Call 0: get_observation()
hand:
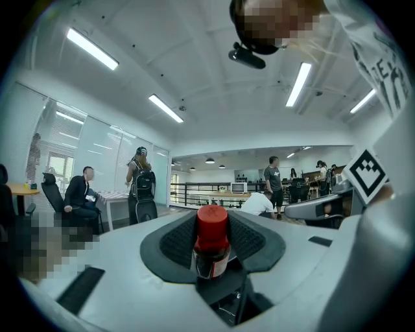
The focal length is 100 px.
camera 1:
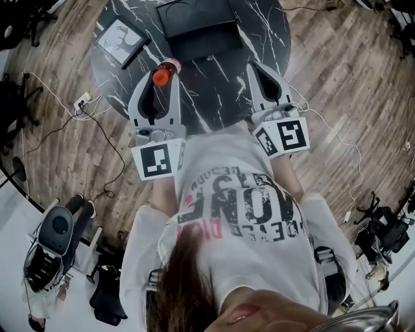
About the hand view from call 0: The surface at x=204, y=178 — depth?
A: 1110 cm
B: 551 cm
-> B
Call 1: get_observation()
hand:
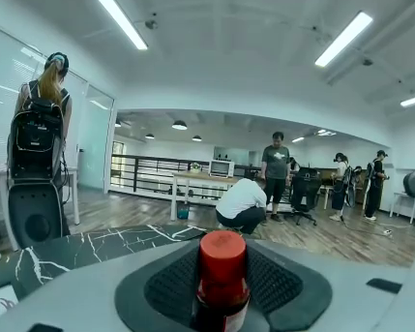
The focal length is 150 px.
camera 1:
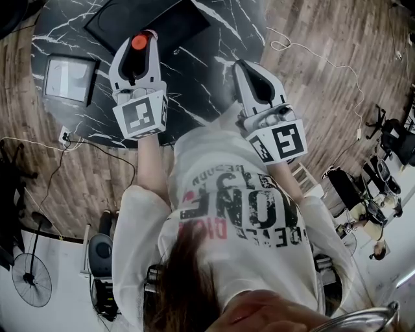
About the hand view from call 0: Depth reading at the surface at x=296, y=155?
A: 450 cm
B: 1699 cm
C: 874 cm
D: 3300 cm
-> A
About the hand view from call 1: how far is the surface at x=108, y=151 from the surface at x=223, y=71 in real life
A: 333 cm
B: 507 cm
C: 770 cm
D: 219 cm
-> A
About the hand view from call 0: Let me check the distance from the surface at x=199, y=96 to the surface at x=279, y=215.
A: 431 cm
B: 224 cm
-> A
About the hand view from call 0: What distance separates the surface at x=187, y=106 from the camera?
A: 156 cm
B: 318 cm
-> B
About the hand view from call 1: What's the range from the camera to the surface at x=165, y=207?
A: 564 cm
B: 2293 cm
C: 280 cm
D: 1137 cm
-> C
